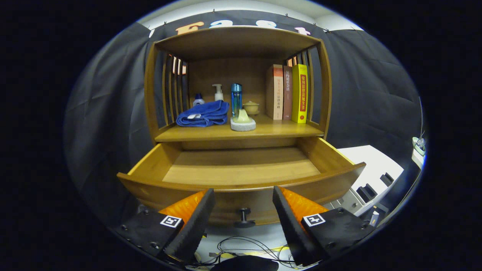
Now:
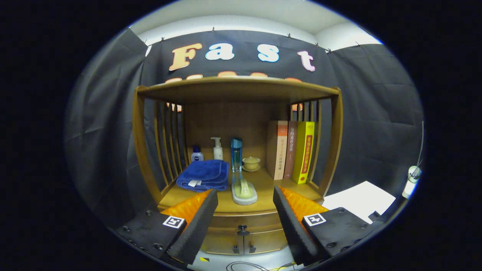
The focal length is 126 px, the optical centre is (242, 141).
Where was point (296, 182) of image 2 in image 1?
[296, 122]
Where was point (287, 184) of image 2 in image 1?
[286, 122]
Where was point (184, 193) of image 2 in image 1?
[183, 129]
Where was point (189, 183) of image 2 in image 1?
[188, 116]
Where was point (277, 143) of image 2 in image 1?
[274, 83]
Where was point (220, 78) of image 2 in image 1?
[220, 27]
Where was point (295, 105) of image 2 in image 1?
[290, 59]
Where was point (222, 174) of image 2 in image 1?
[221, 109]
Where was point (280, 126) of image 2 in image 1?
[275, 68]
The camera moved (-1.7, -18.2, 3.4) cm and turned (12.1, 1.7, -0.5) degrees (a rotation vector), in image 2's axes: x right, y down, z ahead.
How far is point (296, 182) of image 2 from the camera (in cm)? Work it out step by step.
Same point in image 1: (296, 122)
Lens distortion: too large to triangulate
Depth by eye ≈ 46.4 cm
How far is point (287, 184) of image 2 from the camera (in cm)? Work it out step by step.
Same point in image 1: (286, 122)
Lens distortion: too large to triangulate
Depth by eye ≈ 45.9 cm
